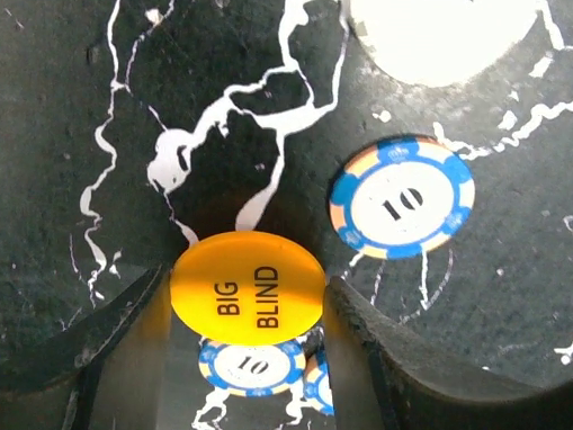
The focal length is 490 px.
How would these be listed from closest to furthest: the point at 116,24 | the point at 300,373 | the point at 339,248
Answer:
the point at 116,24, the point at 339,248, the point at 300,373

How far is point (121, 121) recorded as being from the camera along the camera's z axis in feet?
0.41

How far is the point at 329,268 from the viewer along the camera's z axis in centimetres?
15.7

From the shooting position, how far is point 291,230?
0.15 m

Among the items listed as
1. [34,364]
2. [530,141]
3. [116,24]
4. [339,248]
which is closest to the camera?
[34,364]

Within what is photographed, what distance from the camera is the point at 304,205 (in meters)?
0.14

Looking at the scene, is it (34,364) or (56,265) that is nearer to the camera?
(34,364)

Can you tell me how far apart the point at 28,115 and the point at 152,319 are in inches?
2.46

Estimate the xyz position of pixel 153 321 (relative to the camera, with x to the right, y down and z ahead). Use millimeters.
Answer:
(-37, 29, 131)

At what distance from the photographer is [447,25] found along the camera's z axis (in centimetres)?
10.7

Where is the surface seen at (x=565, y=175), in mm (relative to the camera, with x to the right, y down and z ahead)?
(77, -11, 139)

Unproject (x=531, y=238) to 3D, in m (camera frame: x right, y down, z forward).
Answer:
(0.074, 0.007, 0.153)

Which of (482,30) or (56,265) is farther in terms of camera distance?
(56,265)

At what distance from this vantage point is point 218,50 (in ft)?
0.38

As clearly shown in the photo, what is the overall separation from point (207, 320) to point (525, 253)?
0.333ft

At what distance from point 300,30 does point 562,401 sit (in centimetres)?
8.8

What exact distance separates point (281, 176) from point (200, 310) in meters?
0.05

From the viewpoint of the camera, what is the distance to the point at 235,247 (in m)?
0.14

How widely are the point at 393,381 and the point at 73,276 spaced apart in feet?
0.37

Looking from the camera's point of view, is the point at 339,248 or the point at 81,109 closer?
the point at 81,109

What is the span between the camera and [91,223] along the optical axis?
0.14m

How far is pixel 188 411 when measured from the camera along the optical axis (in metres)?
0.20

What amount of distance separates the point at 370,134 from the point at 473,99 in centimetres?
2.6
